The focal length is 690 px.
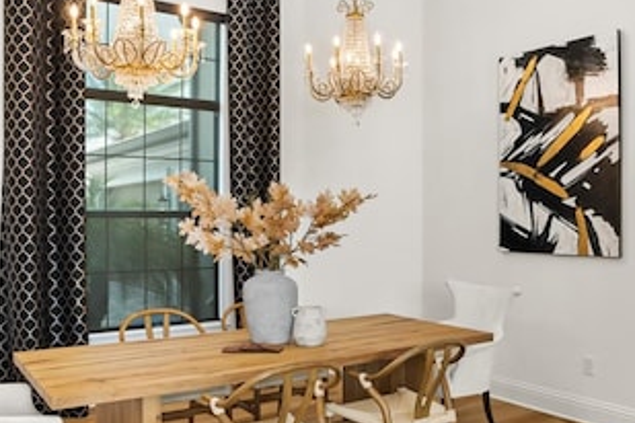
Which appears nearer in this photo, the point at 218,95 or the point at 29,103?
the point at 29,103

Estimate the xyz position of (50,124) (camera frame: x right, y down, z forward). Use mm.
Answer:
(-1697, -553, 4497)

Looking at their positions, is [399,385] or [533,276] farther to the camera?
[533,276]

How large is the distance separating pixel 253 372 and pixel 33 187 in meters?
2.26

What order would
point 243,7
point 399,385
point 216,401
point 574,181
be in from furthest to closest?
point 243,7
point 574,181
point 399,385
point 216,401

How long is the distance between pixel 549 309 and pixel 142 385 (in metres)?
2.93

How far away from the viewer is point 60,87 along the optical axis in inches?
179

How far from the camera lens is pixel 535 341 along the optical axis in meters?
4.65

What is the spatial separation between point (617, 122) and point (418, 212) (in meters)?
1.88

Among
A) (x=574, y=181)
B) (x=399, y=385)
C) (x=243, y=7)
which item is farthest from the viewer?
(x=243, y=7)

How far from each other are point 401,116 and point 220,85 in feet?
4.78

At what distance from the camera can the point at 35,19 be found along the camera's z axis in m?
4.38

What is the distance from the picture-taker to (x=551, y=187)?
14.8 ft

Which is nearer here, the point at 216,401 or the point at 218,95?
the point at 216,401

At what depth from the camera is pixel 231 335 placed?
3.60 metres

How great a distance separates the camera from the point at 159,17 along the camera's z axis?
512cm

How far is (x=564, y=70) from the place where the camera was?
14.6 feet

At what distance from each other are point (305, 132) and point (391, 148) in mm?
708

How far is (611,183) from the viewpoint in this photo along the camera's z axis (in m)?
4.16

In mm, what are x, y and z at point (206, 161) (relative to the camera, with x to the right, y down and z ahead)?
(-853, -386, 5405)

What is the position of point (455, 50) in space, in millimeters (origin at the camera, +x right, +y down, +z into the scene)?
(1067, -1241, 5320)

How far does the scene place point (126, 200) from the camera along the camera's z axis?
5084mm

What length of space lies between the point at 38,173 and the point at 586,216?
346cm
